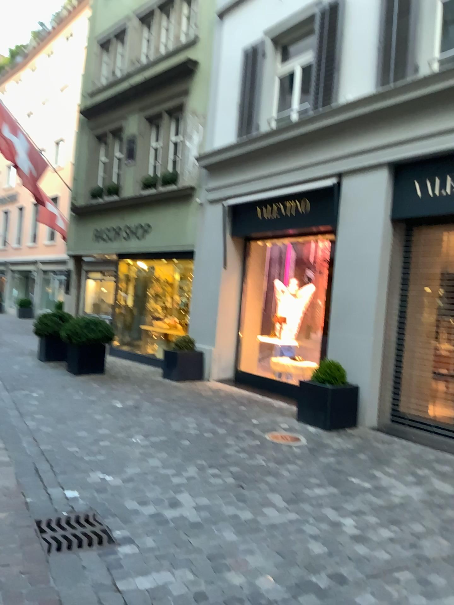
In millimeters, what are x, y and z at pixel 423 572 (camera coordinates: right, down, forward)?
(1030, 1443, 2631)

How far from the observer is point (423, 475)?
4.11 metres

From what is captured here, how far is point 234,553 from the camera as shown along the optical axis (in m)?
2.69

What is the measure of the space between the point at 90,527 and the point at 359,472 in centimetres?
223

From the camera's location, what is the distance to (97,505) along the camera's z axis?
10.5ft

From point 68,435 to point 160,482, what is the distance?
143 cm

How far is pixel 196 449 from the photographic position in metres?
4.45

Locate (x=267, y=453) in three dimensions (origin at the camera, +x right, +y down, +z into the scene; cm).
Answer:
(36, 139, 445)

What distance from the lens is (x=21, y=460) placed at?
3.94 metres

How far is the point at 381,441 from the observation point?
495 cm

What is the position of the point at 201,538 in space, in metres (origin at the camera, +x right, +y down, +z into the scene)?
(-0.14, 1.37, 2.83)

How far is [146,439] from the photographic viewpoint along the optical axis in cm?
464

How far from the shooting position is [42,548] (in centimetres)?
262

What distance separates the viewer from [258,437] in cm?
492
